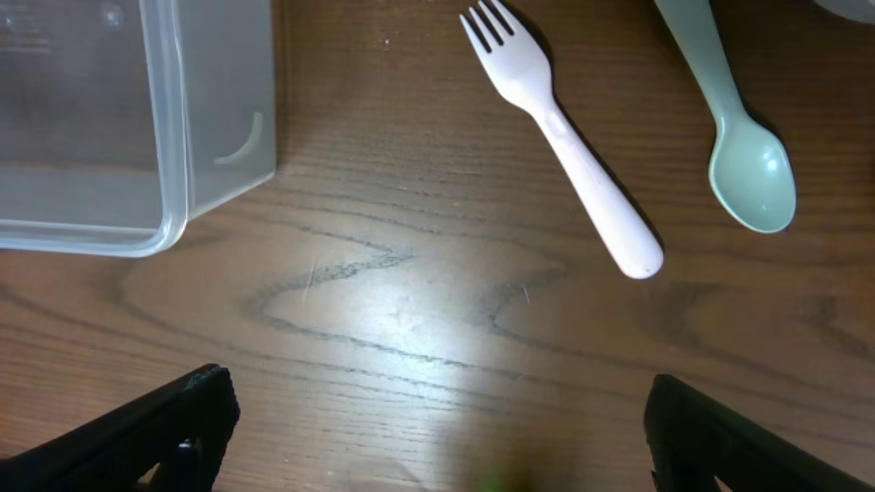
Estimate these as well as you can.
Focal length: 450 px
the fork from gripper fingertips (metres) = 0.165
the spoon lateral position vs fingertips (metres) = 0.144 right
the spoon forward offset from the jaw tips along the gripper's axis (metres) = 0.127
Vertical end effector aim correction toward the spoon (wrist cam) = up
